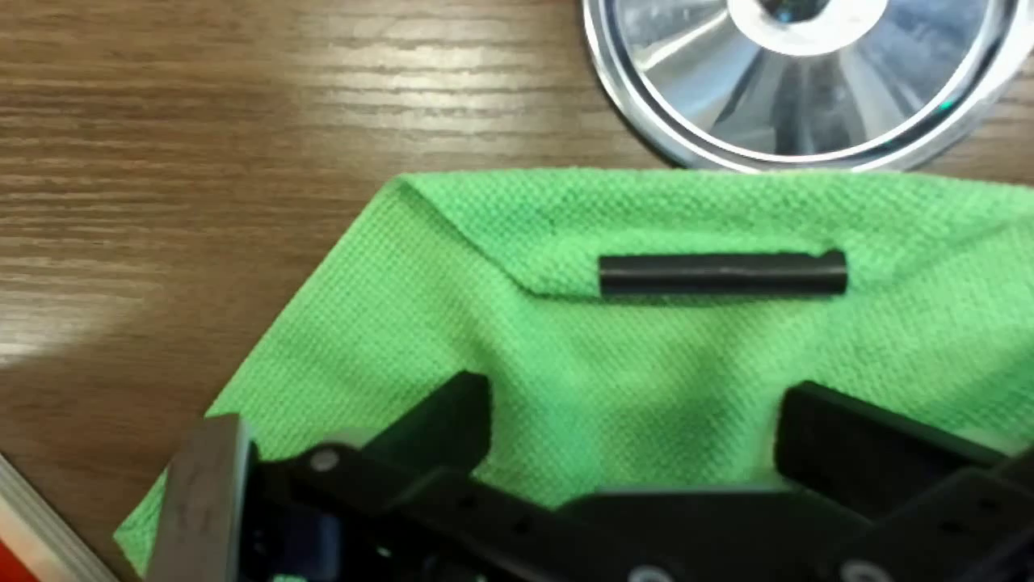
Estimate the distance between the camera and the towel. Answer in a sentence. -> That's 15.4 cm.
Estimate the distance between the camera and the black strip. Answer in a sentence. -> That's 14.3 cm.
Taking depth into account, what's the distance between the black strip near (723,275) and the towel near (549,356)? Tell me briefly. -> Straight line: 4.7 cm.
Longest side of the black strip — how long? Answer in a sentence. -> My estimate is 5.8 cm.
